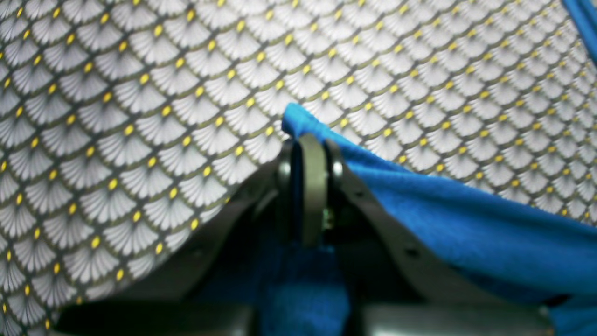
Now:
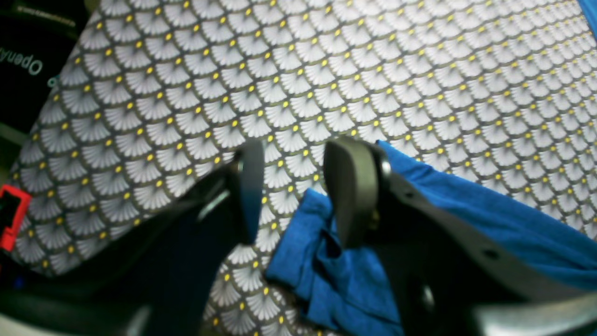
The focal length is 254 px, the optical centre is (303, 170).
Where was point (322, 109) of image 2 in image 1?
[208, 159]
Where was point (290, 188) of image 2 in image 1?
hidden
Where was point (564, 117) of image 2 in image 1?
[522, 100]
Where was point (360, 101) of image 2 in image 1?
[261, 137]
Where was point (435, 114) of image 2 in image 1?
[364, 132]
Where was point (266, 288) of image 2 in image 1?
out of view
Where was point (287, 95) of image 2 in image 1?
[153, 151]
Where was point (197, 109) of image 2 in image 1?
[17, 202]
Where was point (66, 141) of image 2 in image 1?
out of view
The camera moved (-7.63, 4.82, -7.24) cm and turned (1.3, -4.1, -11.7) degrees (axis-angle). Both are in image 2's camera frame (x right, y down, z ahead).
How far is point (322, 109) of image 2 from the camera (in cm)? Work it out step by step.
Match in image 1: (208, 159)
Lens distortion: small
With the camera's turn undone = (208, 159) rotated by (-1.3, 4.1, 11.7) degrees = (232, 148)
Disparity in x = 232 − 322 = -90 px
Pixels from centre = 232 − 303 = -71 px
Depth = (focal length × move right − pixels from centre × move ahead) / disparity = (254 × (-7.63) − (-71) × (-7.24)) / (-90) = (-1938.02 − 514.04) / (-90) = -2452.06 / (-90) = 27.2 cm
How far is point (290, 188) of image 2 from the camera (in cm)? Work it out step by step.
Match in image 1: hidden, so can't triangulate
Depth ≈ 25.8 cm
